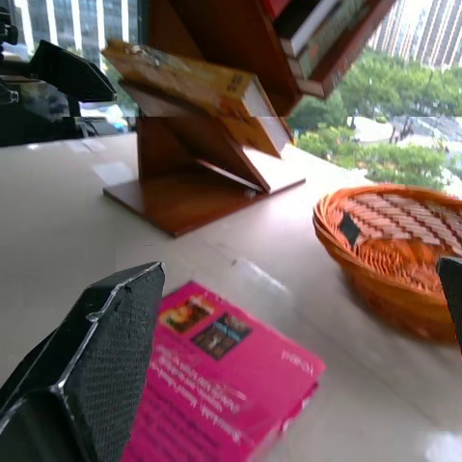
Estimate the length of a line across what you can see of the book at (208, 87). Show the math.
Actual size ≈ 20.8 cm
Opposite edges: (129, 43), (290, 133)
Apparent size = √((290 − 129)² + (133 − 43)²) = 184 px
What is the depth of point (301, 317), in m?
0.346
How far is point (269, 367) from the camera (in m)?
0.264
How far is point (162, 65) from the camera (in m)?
0.395
